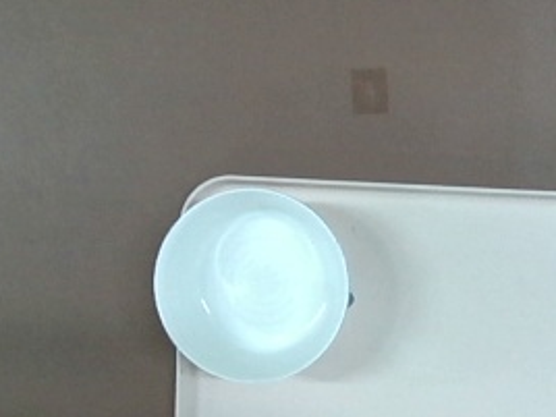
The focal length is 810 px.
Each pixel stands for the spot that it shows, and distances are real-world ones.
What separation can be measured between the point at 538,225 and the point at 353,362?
6.11 inches

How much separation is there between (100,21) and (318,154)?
0.553 feet

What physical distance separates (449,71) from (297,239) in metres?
0.150

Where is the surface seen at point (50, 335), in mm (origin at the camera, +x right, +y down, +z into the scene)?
(-154, 88, 571)

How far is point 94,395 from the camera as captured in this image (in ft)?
1.856

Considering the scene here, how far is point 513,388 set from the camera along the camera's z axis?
1.718ft

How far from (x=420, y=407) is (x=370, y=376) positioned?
40 millimetres

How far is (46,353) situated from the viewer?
1.873ft

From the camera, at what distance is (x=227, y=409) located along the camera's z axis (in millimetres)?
551

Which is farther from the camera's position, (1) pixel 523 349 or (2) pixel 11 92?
(2) pixel 11 92

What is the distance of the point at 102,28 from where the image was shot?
56.7cm

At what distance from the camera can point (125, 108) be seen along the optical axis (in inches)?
22.21

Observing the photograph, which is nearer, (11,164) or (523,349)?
(523,349)

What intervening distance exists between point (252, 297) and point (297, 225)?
0.060 metres

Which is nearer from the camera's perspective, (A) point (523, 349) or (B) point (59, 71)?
(A) point (523, 349)

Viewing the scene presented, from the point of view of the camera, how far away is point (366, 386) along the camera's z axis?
1.767 feet

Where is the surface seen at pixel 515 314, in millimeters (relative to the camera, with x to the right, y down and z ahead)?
(160, 71, 524)

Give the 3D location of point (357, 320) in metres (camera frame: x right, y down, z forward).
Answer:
(0.055, 0.076, 0.540)

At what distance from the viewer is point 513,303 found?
1.720 ft

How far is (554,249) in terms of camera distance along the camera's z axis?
0.520 m

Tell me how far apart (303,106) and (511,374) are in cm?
22.8
